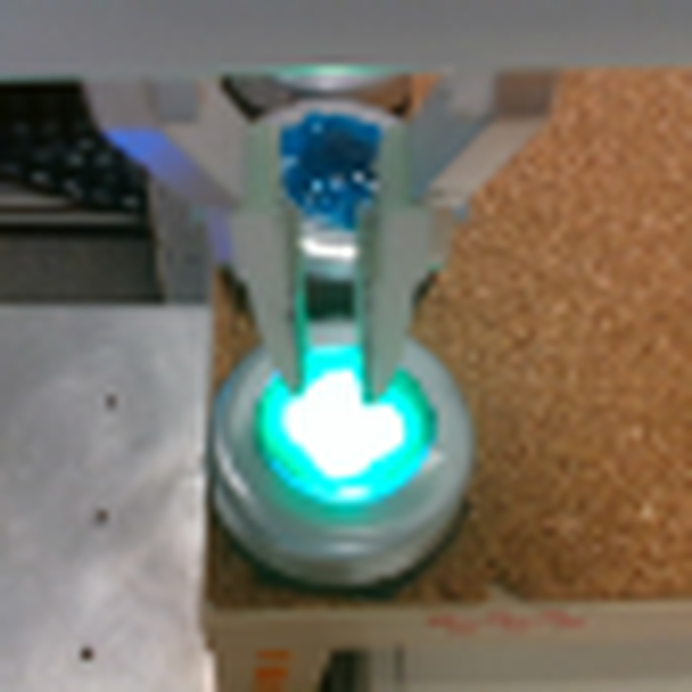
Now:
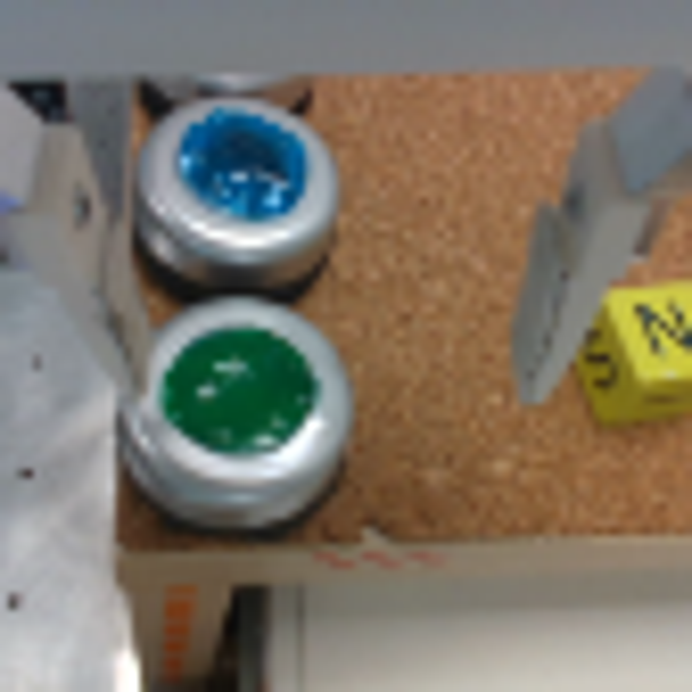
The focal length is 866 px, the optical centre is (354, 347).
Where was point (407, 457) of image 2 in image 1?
[534, 501]
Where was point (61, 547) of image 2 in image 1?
[138, 596]
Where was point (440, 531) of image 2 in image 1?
[579, 588]
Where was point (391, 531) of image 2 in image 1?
[520, 588]
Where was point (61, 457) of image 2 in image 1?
[139, 501]
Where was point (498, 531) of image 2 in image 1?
[647, 590]
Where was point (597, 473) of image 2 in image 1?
out of view
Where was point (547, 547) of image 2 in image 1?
out of view
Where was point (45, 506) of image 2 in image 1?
[122, 553]
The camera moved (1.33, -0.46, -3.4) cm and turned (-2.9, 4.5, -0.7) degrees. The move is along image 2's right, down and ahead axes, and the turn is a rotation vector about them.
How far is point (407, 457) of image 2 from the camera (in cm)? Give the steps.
Match in image 1: (534, 501)
Lens distortion: small
With the camera's turn undone = (534, 501) rotated by (2.9, -4.5, 0.7) degrees = (461, 456)
Shift in x = 461 - 407 = 54 px
Pixels from centre = 461 - 354 = 107 px
Depth = (focal length × move right - pixels from centre × move ahead) / shift = (866 × 1.33 - 107 × (-3.4)) / 54 = (1151.78 - (-363.8)) / 54 = 1515.58 / 54 = 28.1 cm
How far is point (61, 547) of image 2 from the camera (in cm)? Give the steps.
Match in image 1: (138, 596)
Lens distortion: small
With the camera's turn undone = (138, 596) rotated by (2.9, -4.5, 0.7) degrees = (65, 551)
Shift in x = 65 - 61 = 4 px, too small to triangulate
Depth by eye ≈ 68.9 cm
